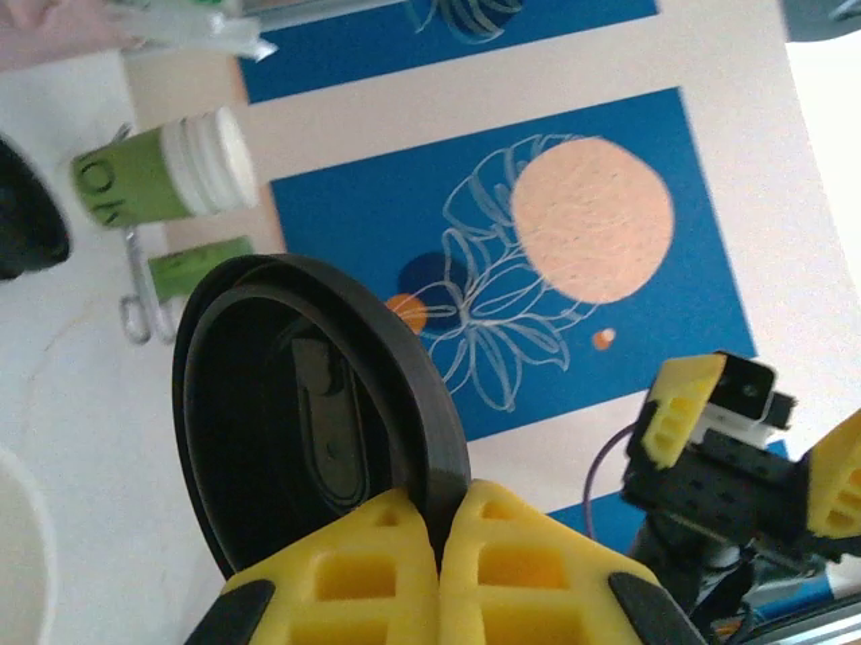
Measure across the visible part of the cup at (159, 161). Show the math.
True size ≈ 7.4 cm
Edges: (151, 130), (175, 218)
Size in the image = √((175 − 151)² + (218 − 130)²) = 91 px
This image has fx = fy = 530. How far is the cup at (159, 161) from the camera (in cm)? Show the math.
Depth = focal length × true size ÷ size in the image = 530 × 7.4 ÷ 91 = 43.1 cm
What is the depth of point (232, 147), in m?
0.460
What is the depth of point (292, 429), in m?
0.140
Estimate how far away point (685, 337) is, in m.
0.761
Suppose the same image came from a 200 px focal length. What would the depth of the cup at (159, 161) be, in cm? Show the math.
Depth = focal length × true size ÷ size in the image = 200 × 7.4 ÷ 91 = 16.3 cm
